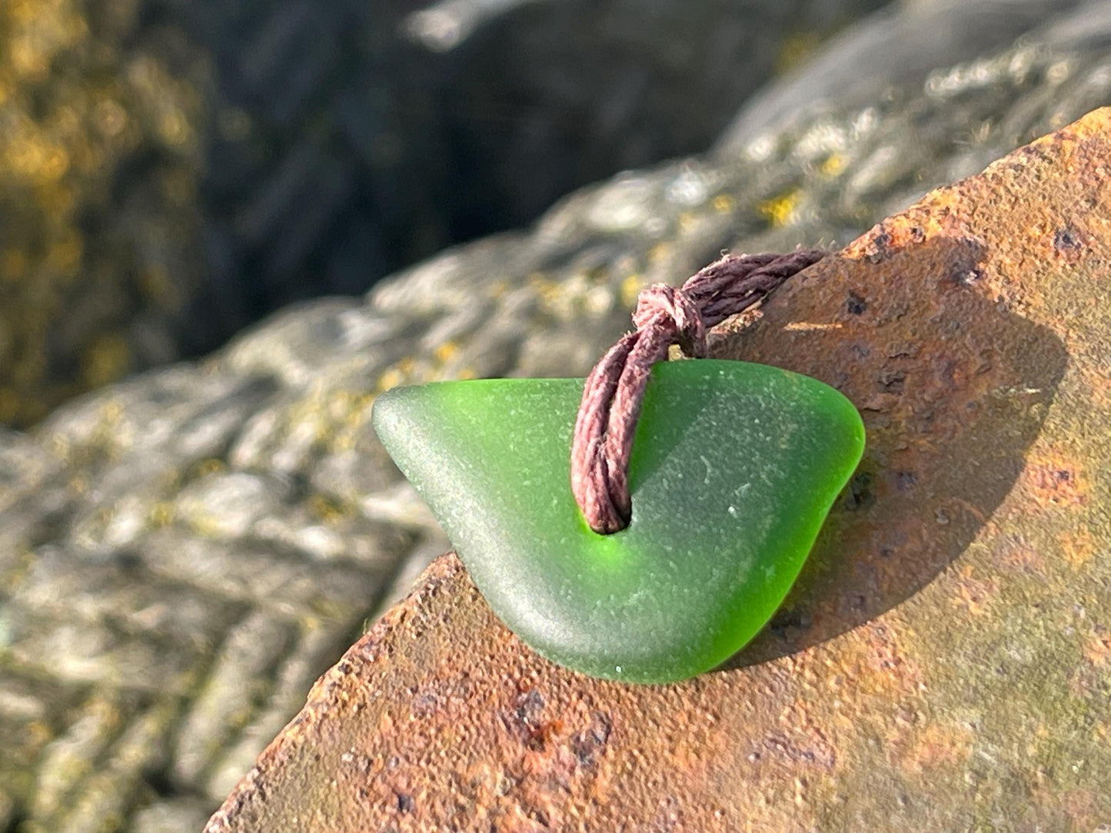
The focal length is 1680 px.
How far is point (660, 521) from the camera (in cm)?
9.8
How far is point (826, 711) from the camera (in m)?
0.10
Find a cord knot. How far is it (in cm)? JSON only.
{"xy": [672, 316], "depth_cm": 10.6}
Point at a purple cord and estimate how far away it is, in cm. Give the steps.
Pixel: (638, 362)
Endpoints: (571, 489), (742, 256)
Apparent size = √((742 − 571)² + (489 − 256)²) = 289 px
Physical size ≈ 1.8 cm
Depth = focal length × physical size / apparent size = 1680 × 1.8 / 289 = 10.5 cm
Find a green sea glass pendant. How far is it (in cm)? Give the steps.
Pixel: (680, 532)
Endpoints: (417, 489), (826, 512)
Apparent size = √((826 − 417)² + (512 − 489)²) = 410 px
Physical size ≈ 2.4 cm
Depth = focal length × physical size / apparent size = 1680 × 2.4 / 410 = 9.8 cm
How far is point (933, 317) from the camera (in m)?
0.11
